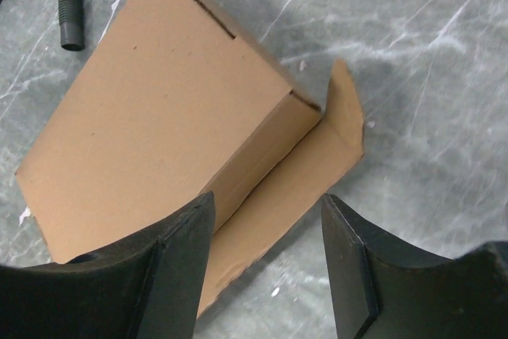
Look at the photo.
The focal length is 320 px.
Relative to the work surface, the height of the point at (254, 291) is 0 mm.
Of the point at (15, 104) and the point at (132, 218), the point at (15, 104) is lower.
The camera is 242 mm above the work surface.
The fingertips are 108 mm off the work surface.
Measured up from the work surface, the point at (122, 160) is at 64 mm.
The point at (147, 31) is 63 mm above the work surface.
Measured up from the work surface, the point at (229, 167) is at 61 mm.
